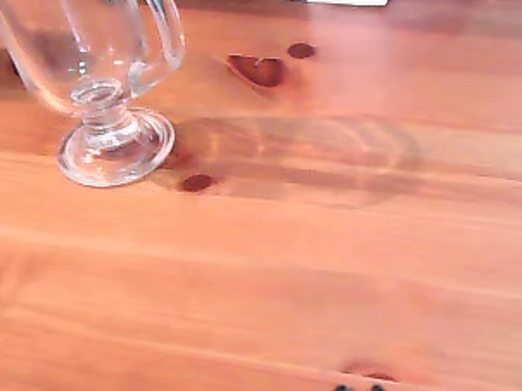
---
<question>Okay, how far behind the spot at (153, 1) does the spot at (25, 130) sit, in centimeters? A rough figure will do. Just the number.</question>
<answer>7</answer>
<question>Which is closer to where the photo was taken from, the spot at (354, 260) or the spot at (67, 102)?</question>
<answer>spot at (354, 260)</answer>
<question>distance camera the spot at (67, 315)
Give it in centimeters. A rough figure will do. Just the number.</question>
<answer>32</answer>
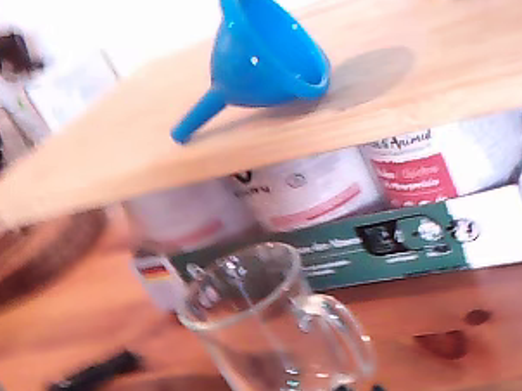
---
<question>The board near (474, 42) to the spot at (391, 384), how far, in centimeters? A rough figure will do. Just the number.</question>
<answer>20</answer>
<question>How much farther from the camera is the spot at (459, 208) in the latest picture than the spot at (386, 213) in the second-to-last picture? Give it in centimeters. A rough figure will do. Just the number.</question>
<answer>15</answer>
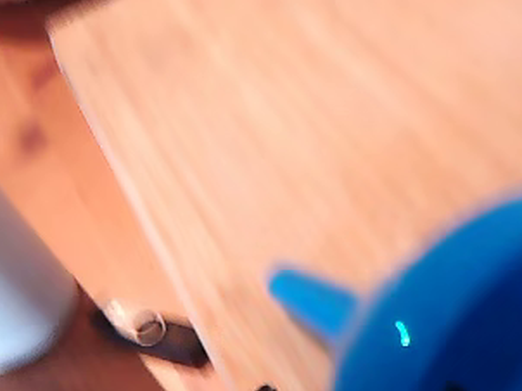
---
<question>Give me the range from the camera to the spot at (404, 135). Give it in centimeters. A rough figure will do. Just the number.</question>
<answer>25</answer>
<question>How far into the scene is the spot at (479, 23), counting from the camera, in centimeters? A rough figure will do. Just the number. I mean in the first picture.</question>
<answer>40</answer>
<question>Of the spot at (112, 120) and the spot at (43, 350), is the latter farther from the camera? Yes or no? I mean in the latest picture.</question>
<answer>yes</answer>
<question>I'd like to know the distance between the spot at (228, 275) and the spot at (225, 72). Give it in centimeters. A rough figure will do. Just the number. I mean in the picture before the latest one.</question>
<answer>13</answer>
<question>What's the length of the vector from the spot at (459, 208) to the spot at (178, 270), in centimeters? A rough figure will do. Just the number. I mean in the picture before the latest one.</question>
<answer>23</answer>
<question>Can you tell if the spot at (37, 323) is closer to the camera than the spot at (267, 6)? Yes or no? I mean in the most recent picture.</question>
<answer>no</answer>
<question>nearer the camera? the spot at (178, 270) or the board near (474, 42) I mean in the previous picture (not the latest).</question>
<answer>board near (474, 42)</answer>
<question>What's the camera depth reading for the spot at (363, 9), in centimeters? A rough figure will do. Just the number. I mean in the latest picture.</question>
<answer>30</answer>
